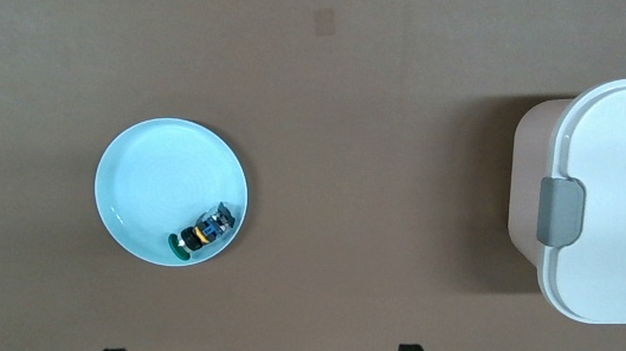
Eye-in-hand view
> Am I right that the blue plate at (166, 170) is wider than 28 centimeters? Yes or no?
no
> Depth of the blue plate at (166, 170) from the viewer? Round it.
56 centimeters
